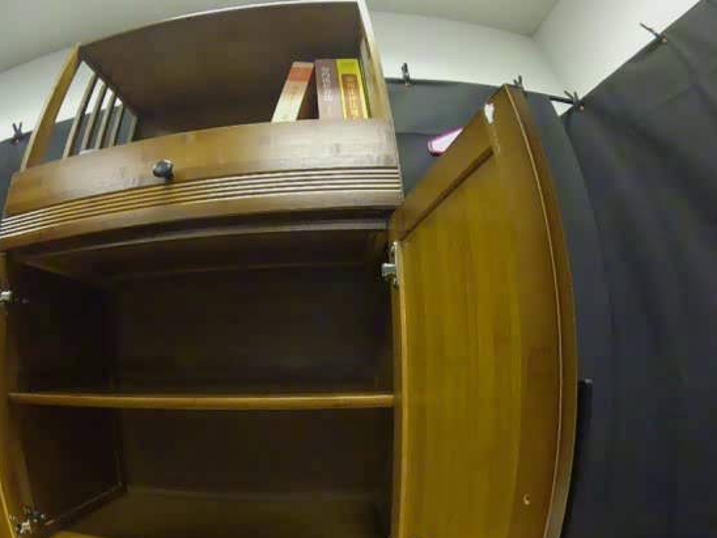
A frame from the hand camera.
The camera sees the spot at (151, 410) at a depth of eight hundred three millimetres.
Measured from the camera, the farther of the spot at (105, 251) and the spot at (469, 84) is the spot at (469, 84).
In this image, the depth of the spot at (228, 448) is roughly seven hundred ninety-two millimetres.
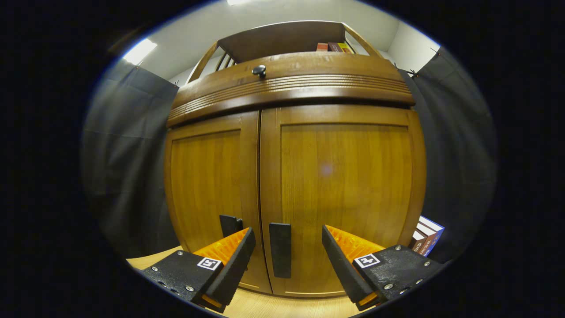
The camera sees the spot at (321, 62) at a depth of two hundred six millimetres.
Measured from the camera, the farther of the spot at (312, 246) and the spot at (201, 240) is the spot at (201, 240).
In this image, the depth of the spot at (269, 205) is roughly two hundred seventeen millimetres.
